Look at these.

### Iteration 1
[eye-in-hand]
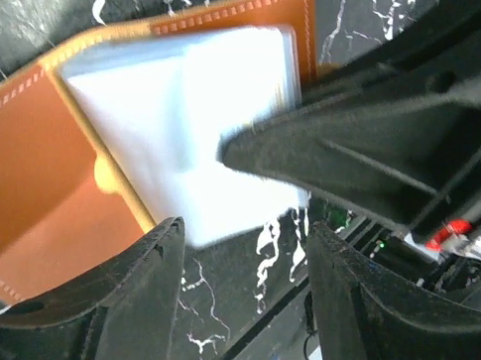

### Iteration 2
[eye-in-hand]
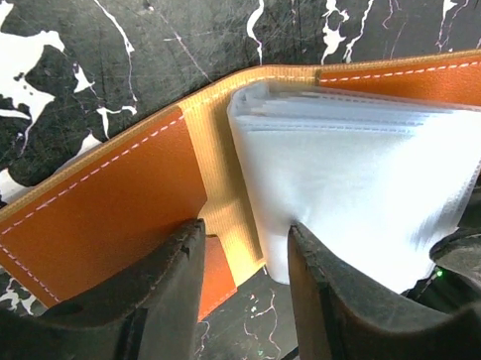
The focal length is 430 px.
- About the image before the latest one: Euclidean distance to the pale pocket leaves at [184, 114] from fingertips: 1.7 inches
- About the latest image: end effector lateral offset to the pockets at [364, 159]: right: 1.4 inches
